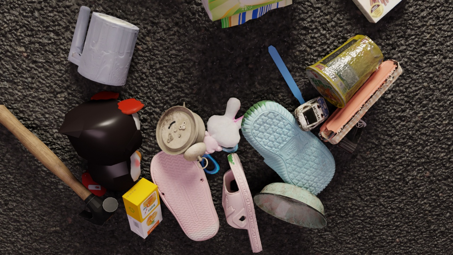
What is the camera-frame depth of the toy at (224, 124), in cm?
64.9
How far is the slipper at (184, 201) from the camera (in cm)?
69.4
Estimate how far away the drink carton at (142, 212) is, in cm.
67.9
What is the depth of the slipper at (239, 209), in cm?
68.6
